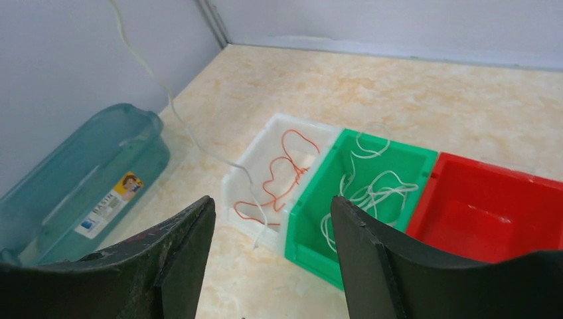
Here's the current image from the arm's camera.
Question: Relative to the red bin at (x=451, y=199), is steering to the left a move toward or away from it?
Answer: away from

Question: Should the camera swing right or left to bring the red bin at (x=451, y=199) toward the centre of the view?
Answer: right

